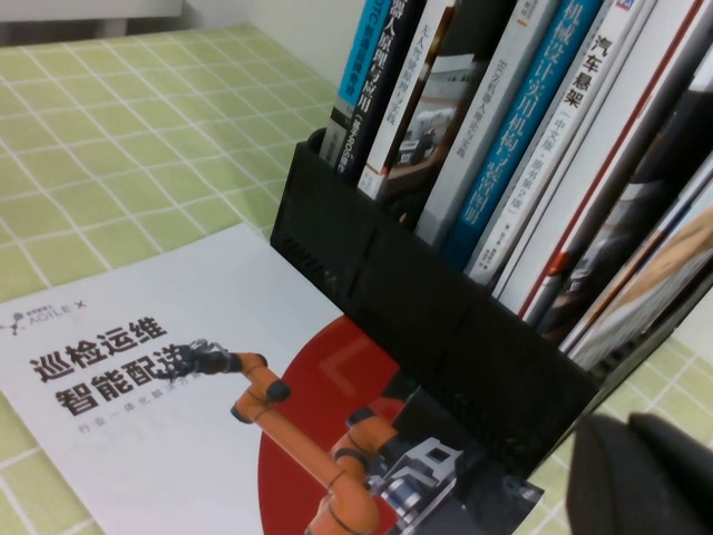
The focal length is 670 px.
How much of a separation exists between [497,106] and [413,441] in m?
0.206

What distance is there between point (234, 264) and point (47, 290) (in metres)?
0.126

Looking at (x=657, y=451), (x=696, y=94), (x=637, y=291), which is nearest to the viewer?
(x=657, y=451)

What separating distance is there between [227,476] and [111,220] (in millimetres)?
229

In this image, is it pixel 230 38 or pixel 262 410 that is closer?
pixel 262 410

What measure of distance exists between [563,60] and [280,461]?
0.858ft

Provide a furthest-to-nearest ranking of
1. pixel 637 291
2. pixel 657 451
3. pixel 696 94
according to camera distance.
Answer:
pixel 637 291 → pixel 696 94 → pixel 657 451

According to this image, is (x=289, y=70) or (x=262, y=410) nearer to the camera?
(x=262, y=410)

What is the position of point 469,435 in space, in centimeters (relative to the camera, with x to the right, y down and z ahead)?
(7.8, 10.3, 43.3)

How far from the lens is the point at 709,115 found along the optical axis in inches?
12.72

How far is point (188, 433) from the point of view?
37.7 cm

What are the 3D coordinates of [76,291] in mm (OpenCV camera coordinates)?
(-173, 10, 433)

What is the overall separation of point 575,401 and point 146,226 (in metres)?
0.322

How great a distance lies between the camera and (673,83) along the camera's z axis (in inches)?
12.10

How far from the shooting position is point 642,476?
9.0 cm

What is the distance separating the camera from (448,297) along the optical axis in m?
0.413

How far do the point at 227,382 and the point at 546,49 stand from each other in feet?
0.857

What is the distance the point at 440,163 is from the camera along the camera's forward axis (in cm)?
45.2

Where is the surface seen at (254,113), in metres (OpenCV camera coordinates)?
(-0.092, -0.162, 0.671)

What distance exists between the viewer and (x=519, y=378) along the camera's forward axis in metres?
0.396

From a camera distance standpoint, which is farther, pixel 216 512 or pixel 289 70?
pixel 289 70

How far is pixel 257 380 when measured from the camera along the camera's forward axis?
41.3cm

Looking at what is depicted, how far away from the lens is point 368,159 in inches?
16.90
